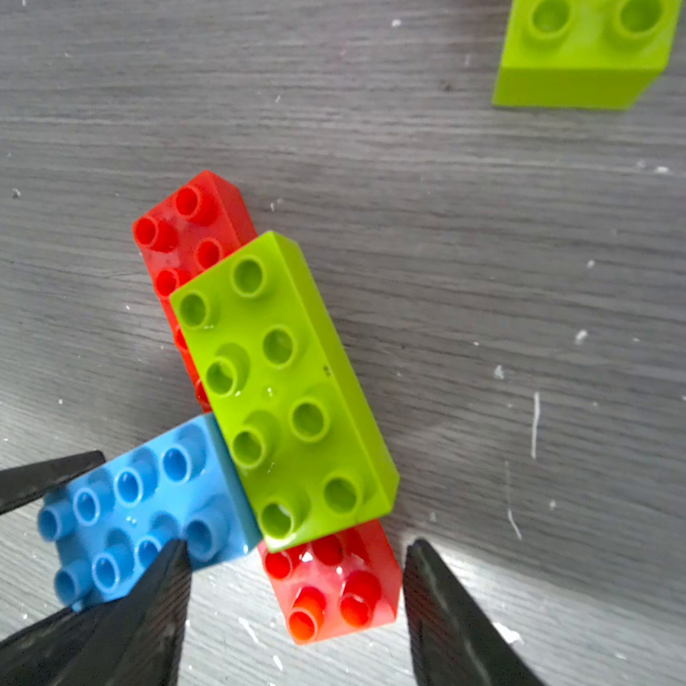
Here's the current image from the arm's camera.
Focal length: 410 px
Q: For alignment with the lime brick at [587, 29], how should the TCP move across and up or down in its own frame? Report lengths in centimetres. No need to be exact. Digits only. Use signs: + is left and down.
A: [-6, -10]
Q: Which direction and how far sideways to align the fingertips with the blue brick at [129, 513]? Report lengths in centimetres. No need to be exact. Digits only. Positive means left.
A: 5
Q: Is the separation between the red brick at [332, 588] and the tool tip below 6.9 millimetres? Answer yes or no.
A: No.
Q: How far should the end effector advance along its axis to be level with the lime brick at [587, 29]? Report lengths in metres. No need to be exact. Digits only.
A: 0.04
